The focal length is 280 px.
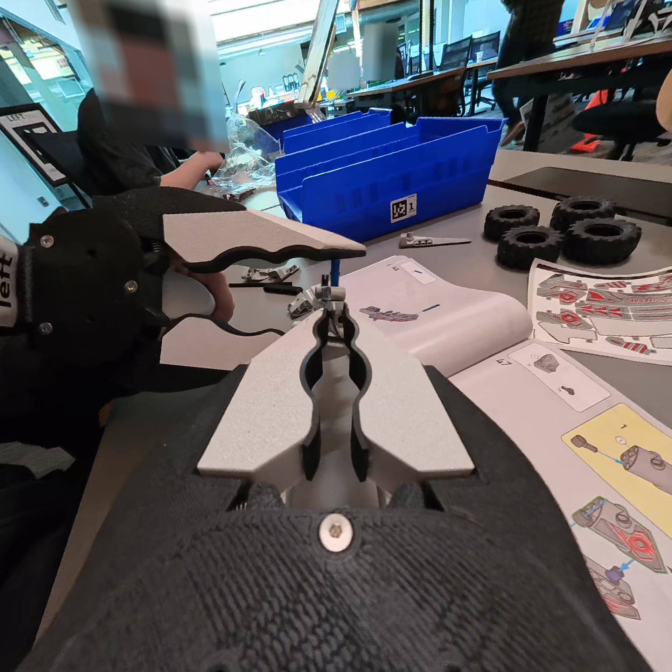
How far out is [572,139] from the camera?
206.6 centimetres

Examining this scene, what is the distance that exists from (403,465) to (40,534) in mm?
287

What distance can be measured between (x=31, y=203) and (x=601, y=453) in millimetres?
5330

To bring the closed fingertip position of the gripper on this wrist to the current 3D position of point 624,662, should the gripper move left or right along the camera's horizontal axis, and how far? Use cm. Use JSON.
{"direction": "right", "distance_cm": 4.1}

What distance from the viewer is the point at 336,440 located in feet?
0.625

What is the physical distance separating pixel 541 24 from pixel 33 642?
3.428 m

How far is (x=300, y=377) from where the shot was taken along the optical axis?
0.090m

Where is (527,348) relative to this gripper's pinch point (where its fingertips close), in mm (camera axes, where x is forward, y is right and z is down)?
(55, 141, 24)

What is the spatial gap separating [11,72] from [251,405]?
5992 mm

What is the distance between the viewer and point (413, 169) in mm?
363

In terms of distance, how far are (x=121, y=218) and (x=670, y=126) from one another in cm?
44.2

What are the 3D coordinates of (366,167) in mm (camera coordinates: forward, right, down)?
(341, 37, -204)

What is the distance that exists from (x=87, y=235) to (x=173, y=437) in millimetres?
121

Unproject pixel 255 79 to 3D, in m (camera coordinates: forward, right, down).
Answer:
(4.533, -1.297, -4.127)

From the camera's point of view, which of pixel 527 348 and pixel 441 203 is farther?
pixel 441 203

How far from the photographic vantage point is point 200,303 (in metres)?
0.170

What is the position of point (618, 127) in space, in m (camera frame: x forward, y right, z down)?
(1.538, 1.544, -1.135)

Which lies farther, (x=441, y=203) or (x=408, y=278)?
(x=441, y=203)

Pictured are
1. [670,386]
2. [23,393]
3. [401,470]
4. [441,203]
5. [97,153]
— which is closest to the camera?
[401,470]

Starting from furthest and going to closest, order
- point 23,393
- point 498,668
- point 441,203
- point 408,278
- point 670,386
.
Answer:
point 441,203, point 408,278, point 23,393, point 670,386, point 498,668

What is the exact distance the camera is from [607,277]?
0.256 metres

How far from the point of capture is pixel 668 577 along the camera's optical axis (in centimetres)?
11.6

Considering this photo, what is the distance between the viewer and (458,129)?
0.440 metres

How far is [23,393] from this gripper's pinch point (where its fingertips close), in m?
0.257

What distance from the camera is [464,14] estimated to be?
4.498 metres

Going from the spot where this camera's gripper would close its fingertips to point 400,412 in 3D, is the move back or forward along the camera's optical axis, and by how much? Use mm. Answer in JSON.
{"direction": "back", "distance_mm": 75}

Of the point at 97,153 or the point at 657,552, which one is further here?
the point at 97,153
